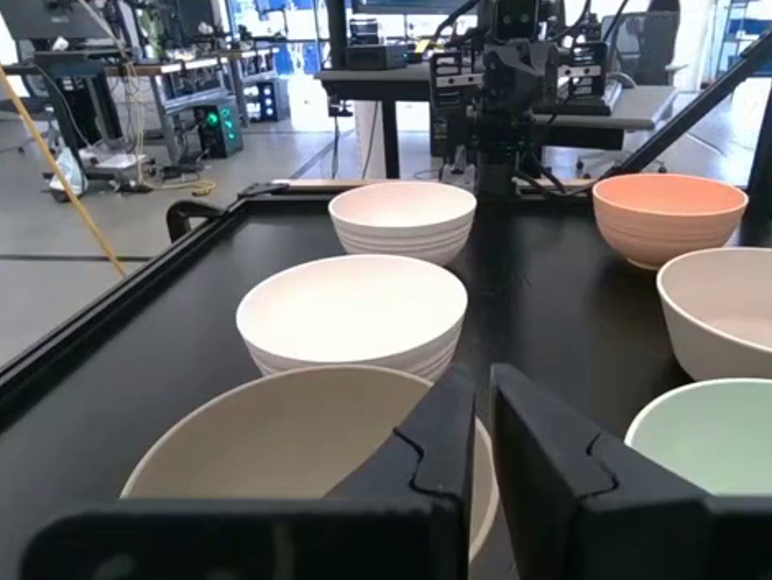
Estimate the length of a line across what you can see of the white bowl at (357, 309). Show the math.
True span ≈ 14.7 cm
Opposite edges: (237, 314), (463, 312)
Apparent span = √((463 - 237)² + (314 - 312)²) = 226 px
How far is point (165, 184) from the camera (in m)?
4.254
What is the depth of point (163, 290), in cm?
55.5
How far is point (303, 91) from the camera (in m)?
6.002
